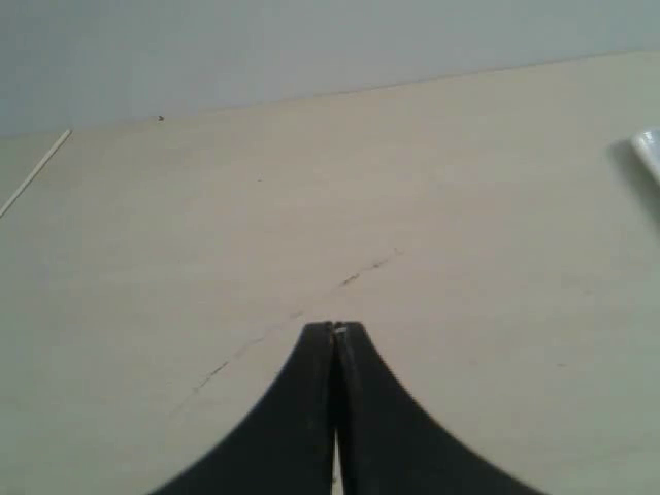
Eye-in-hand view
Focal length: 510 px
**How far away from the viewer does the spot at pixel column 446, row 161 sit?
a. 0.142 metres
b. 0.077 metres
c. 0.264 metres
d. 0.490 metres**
d

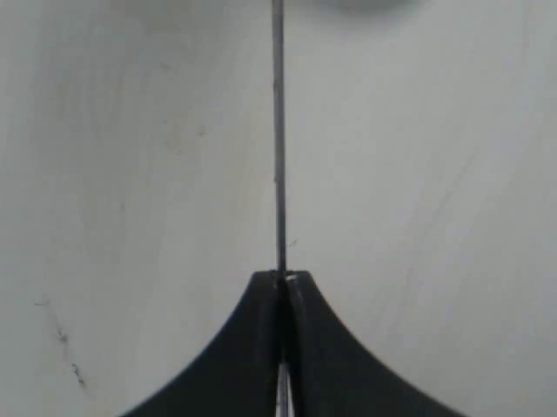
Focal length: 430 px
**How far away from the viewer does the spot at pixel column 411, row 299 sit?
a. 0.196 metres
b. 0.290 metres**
a

